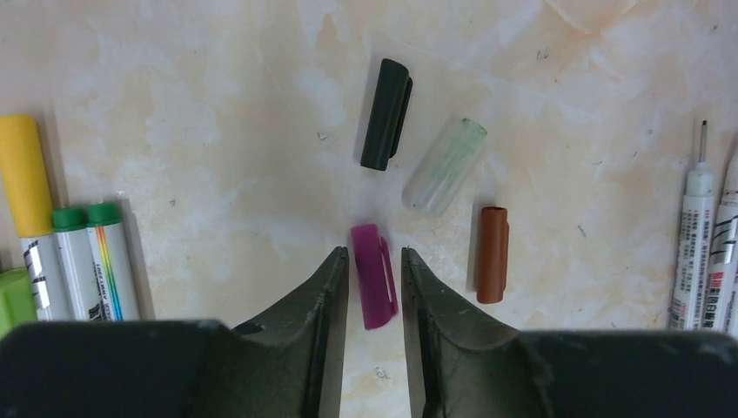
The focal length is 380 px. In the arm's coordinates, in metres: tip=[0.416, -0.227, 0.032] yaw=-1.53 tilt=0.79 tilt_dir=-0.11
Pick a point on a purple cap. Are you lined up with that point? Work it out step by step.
Purple cap: at (370, 244)
Going straight down, the gripper lands at: (374, 256)
Error right in the picture ≈ -0.002 m
Error up in the picture ≈ 0.005 m
Picture right, in the arm's axes = (cos(yaw), sin(yaw)) = (cos(-1.53), sin(-1.53)) = (0.041, -0.999)
Picture up, in the arm's axes = (-sin(yaw), cos(yaw)) = (0.999, 0.041)
Move = error right × picture right + error up × picture up = -0.002 × (0.041, -0.999) + 0.005 × (0.999, 0.041) = (0.005, 0.002) m
Target = tip + move = (0.416, -0.227) + (0.005, 0.002) = (0.421, -0.225) m
Length of the move = √(0.005² + 0.002²) = 0.005 m
Lined up (within 0.02 m)? 0.005 < 0.02, so yes
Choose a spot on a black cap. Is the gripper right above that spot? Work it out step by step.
Black cap: at (395, 82)
Going straight down, the gripper lands at: (374, 256)
Error right in the picture ≈ 0.007 m
Error up in the picture ≈ 0.068 m
Picture right, in the arm's axes = (cos(yaw), sin(yaw)) = (cos(-1.53), sin(-1.53)) = (0.041, -0.999)
Picture up, in the arm's axes = (-sin(yaw), cos(yaw)) = (0.999, 0.041)
Move = error right × picture right + error up × picture up = 0.007 × (0.041, -0.999) + 0.068 × (0.999, 0.041) = (0.068, -0.004) m
Target = tip + move = (0.416, -0.227) + (0.068, -0.004) = (0.484, -0.231) m
Length of the move = √(0.068² + (-0.004)²) = 0.068 m
Lined up (within 0.02 m)? 0.068 ≥ 0.02, so no
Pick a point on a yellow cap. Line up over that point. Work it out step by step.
Yellow cap: at (22, 158)
Going straight down, the gripper lands at: (374, 256)
Error right in the picture ≈ -0.124 m
Error up in the picture ≈ 0.038 m
Picture right, in the arm's axes = (cos(yaw), sin(yaw)) = (cos(-1.53), sin(-1.53)) = (0.041, -0.999)
Picture up, in the arm's axes = (-sin(yaw), cos(yaw)) = (0.999, 0.041)
Move = error right × picture right + error up × picture up = -0.124 × (0.041, -0.999) + 0.038 × (0.999, 0.041) = (0.033, 0.125) m
Target = tip + move = (0.416, -0.227) + (0.033, 0.125) = (0.449, -0.102) m
Length of the move = √(0.033² + 0.125²) = 0.129 m
Lined up before the move (within 0.02 m)? 0.129 ≥ 0.02, so no
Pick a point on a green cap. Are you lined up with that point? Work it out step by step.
Green cap: at (103, 215)
Going straight down, the gripper lands at: (374, 256)
Error right in the picture ≈ -0.100 m
Error up in the picture ≈ 0.017 m
Picture right, in the arm's axes = (cos(yaw), sin(yaw)) = (cos(-1.53), sin(-1.53)) = (0.041, -0.999)
Picture up, in the arm's axes = (-sin(yaw), cos(yaw)) = (0.999, 0.041)
Move = error right × picture right + error up × picture up = -0.100 × (0.041, -0.999) + 0.017 × (0.999, 0.041) = (0.013, 0.101) m
Target = tip + move = (0.416, -0.227) + (0.013, 0.101) = (0.429, -0.126) m
Length of the move = √(0.013² + 0.101²) = 0.102 m
Lined up (within 0.02 m)? 0.102 ≥ 0.02, so no
